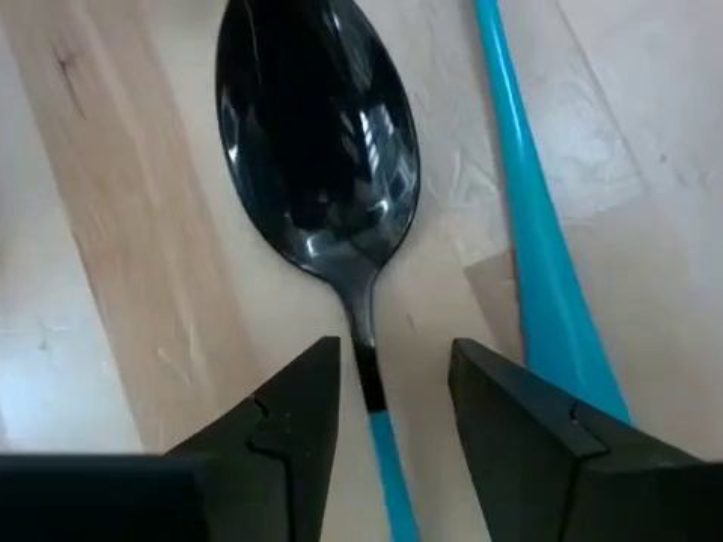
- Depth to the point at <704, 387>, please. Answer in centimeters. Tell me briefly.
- In this image, the depth of the point at <704, 387> is roughly 10.5 cm.
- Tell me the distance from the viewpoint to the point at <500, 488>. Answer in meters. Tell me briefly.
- Relative to the camera, the point at <500, 488> sits at a depth of 0.080 m.
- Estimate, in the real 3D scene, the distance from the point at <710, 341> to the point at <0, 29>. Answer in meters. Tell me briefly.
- The estimated distance from the point at <0, 29> to the point at <710, 341> is 0.196 m.
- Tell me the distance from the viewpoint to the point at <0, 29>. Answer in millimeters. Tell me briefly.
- From the viewpoint of this photo, the point at <0, 29> is 134 mm away.
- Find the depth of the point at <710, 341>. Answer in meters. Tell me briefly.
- The estimated depth of the point at <710, 341> from the camera is 0.105 m.
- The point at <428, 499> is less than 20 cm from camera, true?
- yes
